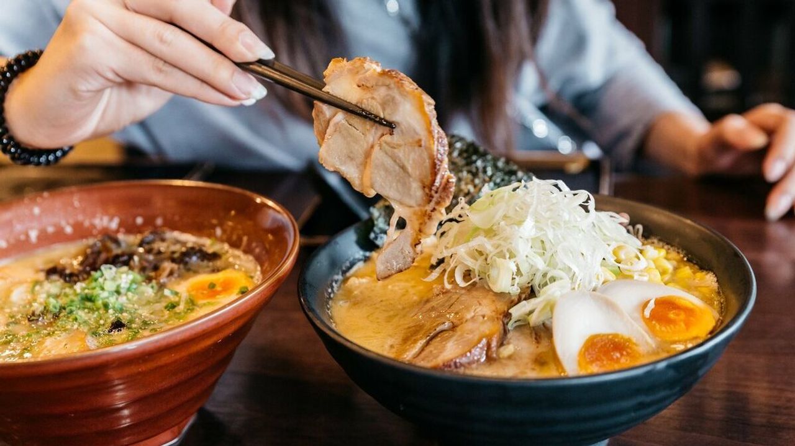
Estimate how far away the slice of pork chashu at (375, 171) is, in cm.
52.3
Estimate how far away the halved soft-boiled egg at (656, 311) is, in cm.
51.5
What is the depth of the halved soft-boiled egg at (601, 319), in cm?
49.2
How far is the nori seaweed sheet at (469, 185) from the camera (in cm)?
65.5
